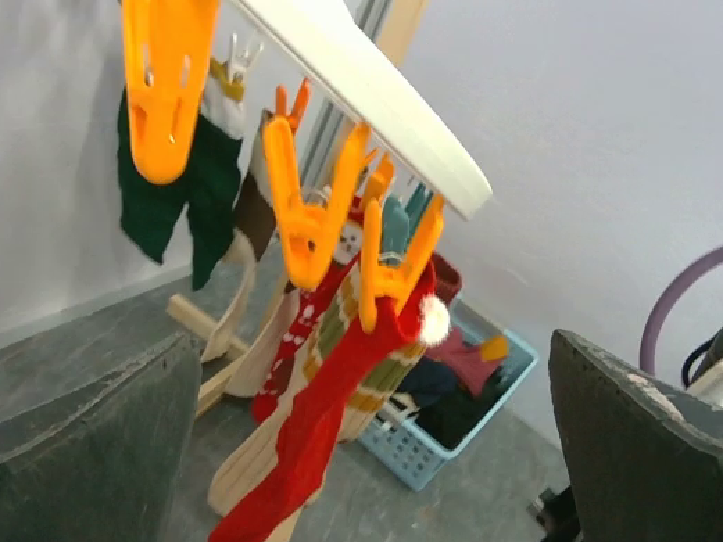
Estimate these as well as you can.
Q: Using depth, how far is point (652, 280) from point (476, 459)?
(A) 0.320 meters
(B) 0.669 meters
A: A
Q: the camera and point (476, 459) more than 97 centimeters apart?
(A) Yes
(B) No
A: B
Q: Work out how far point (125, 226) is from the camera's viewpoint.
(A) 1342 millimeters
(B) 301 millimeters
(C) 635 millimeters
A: C
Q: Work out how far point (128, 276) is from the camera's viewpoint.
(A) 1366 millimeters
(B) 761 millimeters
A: B
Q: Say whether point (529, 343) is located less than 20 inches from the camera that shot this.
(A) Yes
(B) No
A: B
